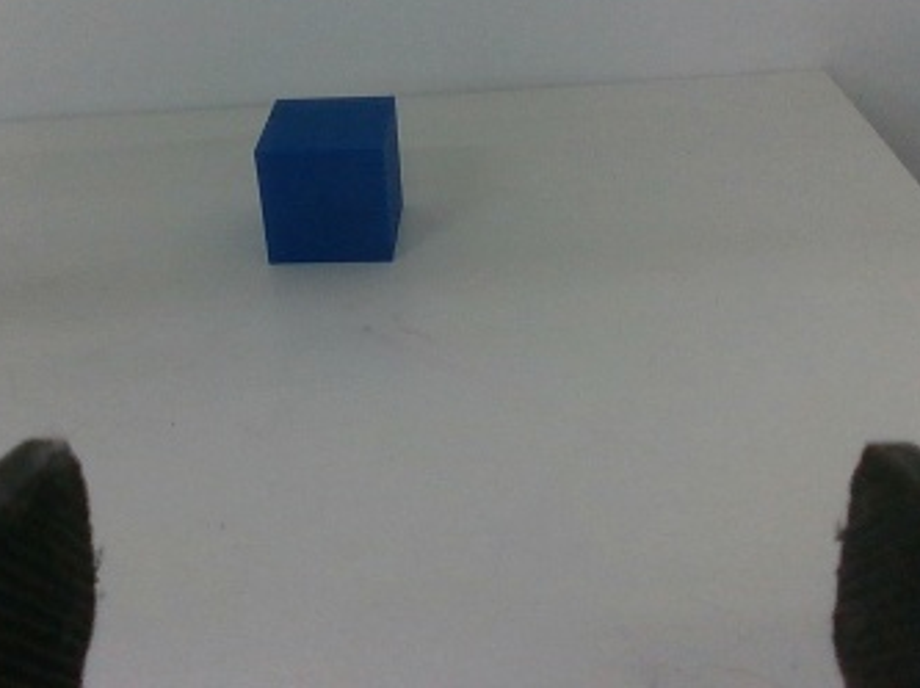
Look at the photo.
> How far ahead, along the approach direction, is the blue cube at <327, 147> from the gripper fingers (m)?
0.345 m.
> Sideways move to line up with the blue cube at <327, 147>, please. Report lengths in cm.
Left 3.5 cm.
